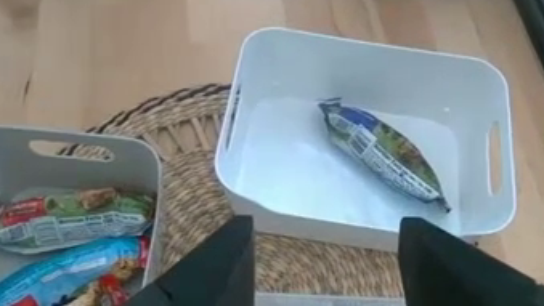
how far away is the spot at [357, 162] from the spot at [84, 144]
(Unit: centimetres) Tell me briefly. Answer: 21.4 centimeters
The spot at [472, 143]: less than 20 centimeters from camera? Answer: no
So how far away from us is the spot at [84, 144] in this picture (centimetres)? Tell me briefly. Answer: 36.7 centimeters.
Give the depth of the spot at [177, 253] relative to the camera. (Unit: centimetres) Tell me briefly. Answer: Close to 39.3 centimeters.
